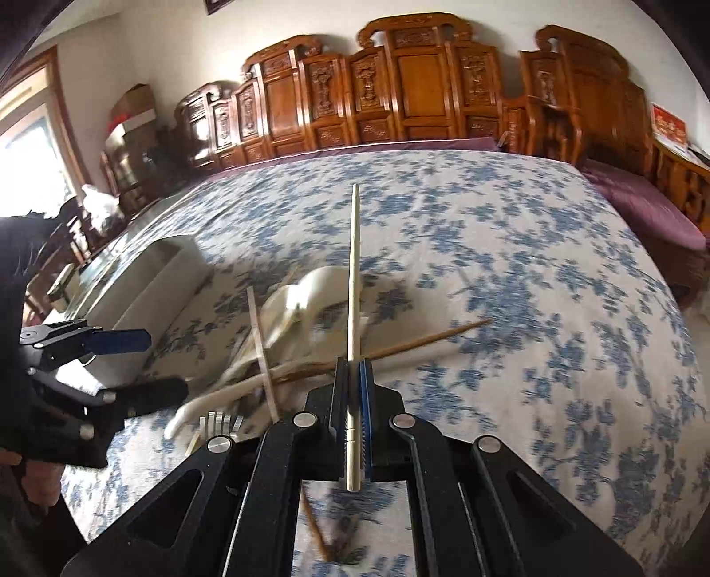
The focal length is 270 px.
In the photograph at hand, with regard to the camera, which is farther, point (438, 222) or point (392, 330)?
point (438, 222)

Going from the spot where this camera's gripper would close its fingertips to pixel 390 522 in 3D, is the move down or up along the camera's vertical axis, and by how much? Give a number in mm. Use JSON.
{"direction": "down", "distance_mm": 78}

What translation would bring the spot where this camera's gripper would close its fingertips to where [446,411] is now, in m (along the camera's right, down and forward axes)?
(0.054, 0.030, 0.017)

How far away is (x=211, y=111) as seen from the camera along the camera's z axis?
125.7 centimetres

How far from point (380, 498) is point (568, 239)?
30.7 cm

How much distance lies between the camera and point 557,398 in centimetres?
12.9

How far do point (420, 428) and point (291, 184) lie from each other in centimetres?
51.6

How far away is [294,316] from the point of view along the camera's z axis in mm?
191

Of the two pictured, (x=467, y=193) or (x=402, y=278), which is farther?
(x=467, y=193)

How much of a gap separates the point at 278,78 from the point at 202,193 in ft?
3.072

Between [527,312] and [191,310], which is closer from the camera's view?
[527,312]

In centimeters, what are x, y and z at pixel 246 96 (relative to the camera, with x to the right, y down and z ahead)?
(-60.5, -115.2, 115.0)

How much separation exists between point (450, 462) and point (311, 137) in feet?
4.695

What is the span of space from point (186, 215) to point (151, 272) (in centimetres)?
30.4

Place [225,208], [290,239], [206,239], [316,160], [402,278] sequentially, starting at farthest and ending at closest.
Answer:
1. [316,160]
2. [225,208]
3. [206,239]
4. [290,239]
5. [402,278]

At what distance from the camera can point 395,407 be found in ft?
0.288

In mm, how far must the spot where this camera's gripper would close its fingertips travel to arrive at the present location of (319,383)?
58

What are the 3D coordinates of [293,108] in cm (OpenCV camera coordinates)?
(-30.2, -97.0, 112.1)

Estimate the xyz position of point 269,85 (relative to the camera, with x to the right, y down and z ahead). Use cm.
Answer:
(-45.1, -114.6, 107.8)

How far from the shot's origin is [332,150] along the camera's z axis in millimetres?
1104

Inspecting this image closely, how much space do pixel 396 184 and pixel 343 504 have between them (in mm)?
404

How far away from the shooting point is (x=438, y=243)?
0.265 m

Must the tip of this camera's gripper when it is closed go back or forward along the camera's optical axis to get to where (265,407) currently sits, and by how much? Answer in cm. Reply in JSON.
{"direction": "forward", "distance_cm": 3.6}

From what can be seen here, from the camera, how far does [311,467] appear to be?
6.6 centimetres

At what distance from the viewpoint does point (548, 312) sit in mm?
176

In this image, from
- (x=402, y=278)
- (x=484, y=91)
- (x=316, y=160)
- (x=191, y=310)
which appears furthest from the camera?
(x=484, y=91)

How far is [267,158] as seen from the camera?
4.345 ft
